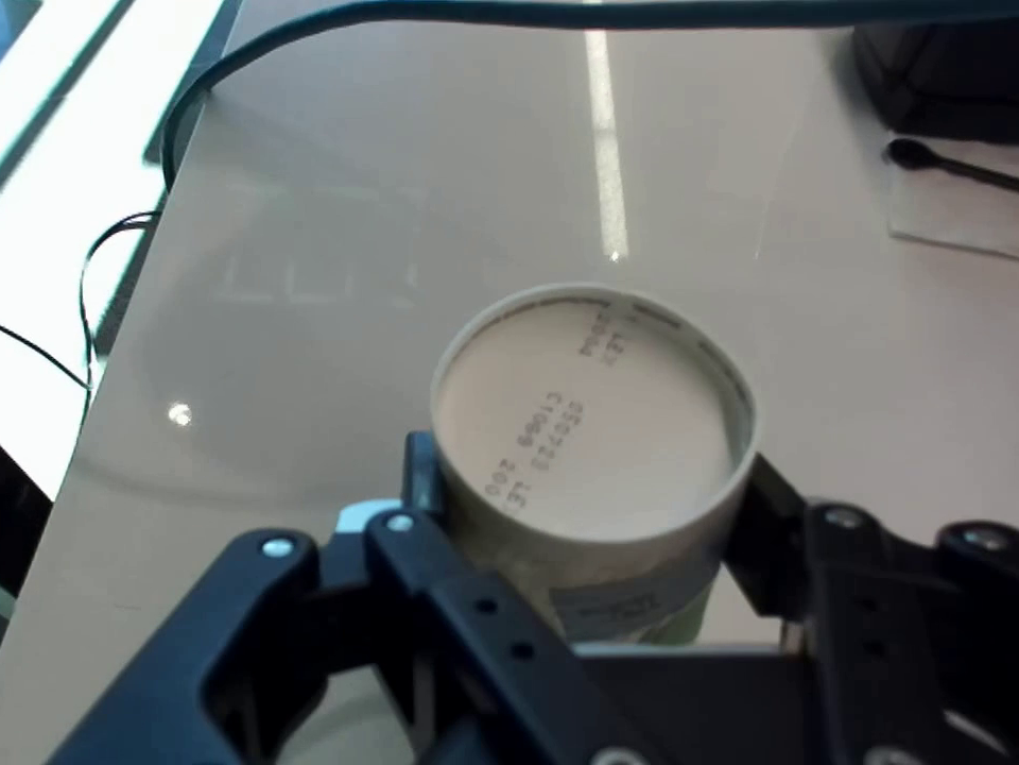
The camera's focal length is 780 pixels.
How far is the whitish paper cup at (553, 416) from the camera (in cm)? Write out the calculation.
Real size ≈ 6.5 cm
Edges: (458, 335), (720, 559)
Apparent size = √((720 − 458)² + (559 − 335)²) = 345 px
Distance from the camera = focal length × real size ÷ apparent size = 780 × 6.5 ÷ 345 = 14.7 cm
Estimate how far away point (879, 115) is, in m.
0.403
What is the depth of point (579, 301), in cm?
16.1
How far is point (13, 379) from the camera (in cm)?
133.3
